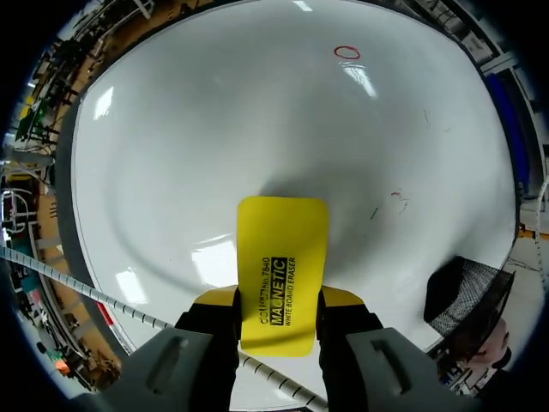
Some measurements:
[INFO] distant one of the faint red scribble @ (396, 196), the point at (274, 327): faint red scribble @ (396, 196)
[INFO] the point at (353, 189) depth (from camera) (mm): 130
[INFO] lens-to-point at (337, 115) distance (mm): 127
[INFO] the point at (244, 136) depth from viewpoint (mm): 126
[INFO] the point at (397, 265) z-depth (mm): 135
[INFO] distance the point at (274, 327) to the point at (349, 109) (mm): 166
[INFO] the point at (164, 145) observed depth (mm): 125
